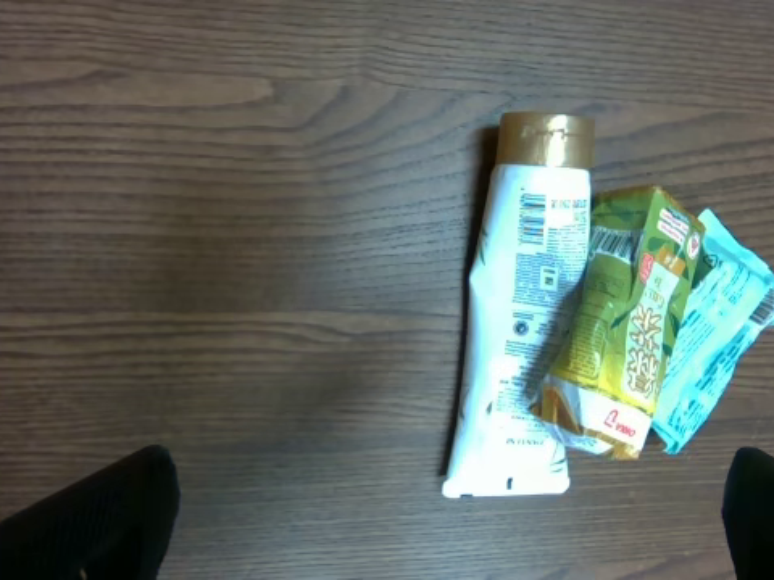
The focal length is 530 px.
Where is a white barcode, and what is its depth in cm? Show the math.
Location: (531, 202)
Edge pixels: (532, 194), (532, 244)
Size in the image = 244 - 194 = 50 px
Physical size ~ 2.5 cm
Distance from the camera = focal length * physical size / size in the image = 530 * 2.5 / 50 = 26.5 cm
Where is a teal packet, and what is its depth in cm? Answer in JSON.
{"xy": [742, 303], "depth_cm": 29.3}
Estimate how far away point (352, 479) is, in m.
0.30
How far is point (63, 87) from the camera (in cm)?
25.8
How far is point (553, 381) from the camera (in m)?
0.25
